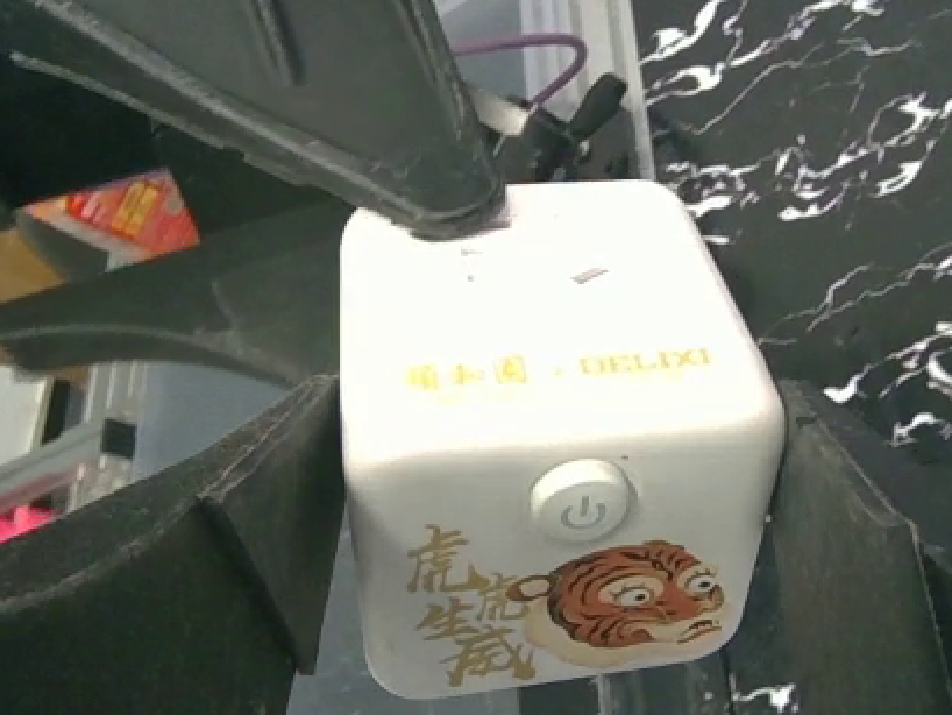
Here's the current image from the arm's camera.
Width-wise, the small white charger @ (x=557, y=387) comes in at 54mm.
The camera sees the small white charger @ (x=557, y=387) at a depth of 125mm.
